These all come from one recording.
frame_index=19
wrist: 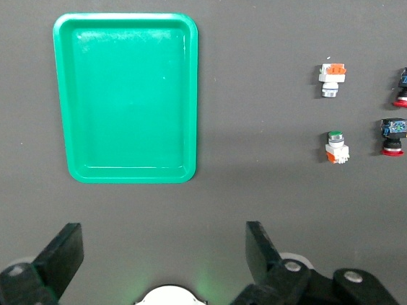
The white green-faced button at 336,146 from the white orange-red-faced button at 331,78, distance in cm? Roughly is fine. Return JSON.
{"value_cm": 14}

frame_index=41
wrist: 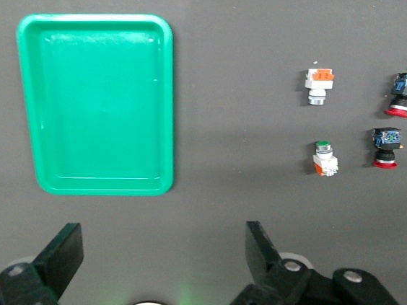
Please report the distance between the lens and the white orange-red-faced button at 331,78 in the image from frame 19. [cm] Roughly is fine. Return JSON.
{"value_cm": 53}

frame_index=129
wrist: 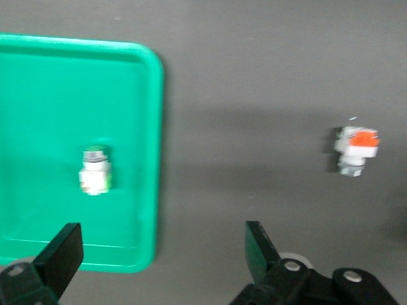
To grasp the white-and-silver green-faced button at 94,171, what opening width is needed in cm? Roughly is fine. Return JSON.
{"value_cm": 4}

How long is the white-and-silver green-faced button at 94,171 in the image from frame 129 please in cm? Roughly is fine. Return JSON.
{"value_cm": 6}

